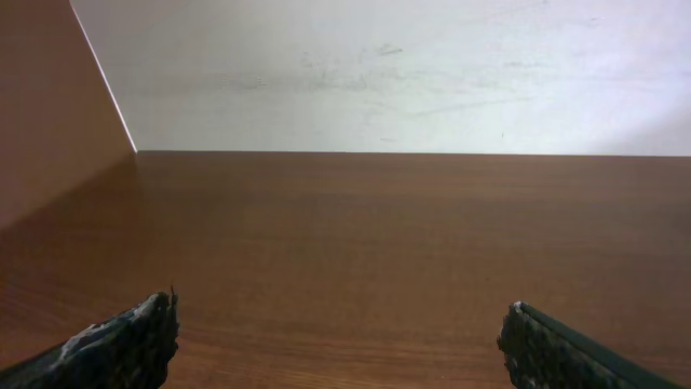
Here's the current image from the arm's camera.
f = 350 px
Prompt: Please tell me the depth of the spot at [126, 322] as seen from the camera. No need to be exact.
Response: It's 8 centimetres away.

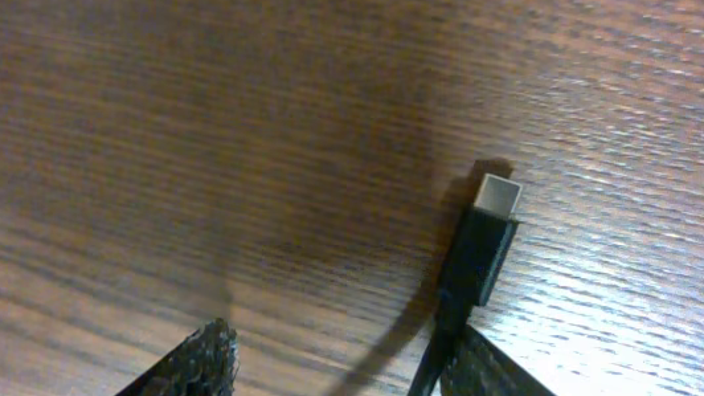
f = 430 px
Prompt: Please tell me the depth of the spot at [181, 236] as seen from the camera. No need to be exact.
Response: It's 10 centimetres away.

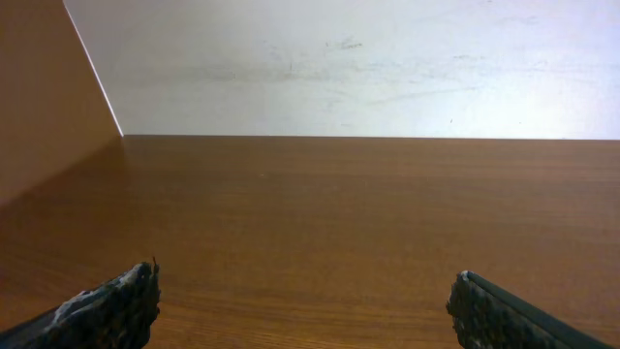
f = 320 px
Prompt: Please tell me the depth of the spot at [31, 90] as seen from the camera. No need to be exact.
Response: It's 53 centimetres away.

